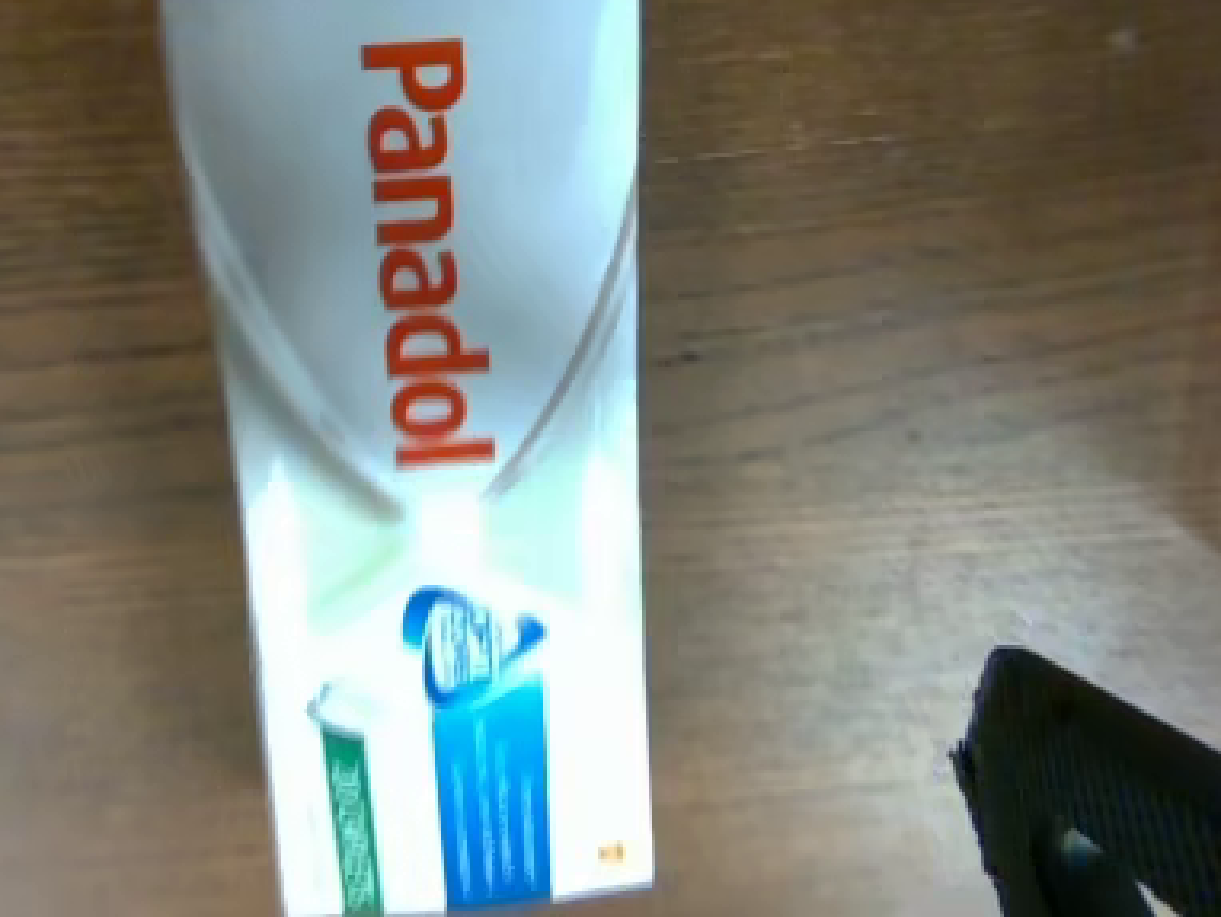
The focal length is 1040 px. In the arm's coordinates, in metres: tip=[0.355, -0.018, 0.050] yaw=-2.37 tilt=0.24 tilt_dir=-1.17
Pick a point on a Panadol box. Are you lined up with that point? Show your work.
Panadol box: at (423, 407)
Where the gripper would land: (445, 567)
Offset right in the image ≈ -0.002 m
Offset up in the image ≈ 0.020 m
Image right, in the arm's axes = (cos(yaw), sin(yaw)) = (cos(-2.37), sin(-2.37)) = (-0.717, -0.697)
Image up, in the arm's axes = (-sin(yaw), cos(yaw)) = (0.697, -0.717)
Move = offset right × image right + offset up × image up = -0.002 × (-0.717, -0.697) + 0.020 × (0.697, -0.717) = (0.015, -0.013) m
Goal = tip + move = (0.355, -0.018) + (0.015, -0.013) = (0.370, -0.031) m
Distance to move = √(0.015² + (-0.013)²) = 0.01985 m
Lined up (within 0.02 m)? 0.01985 < 0.02, so yes
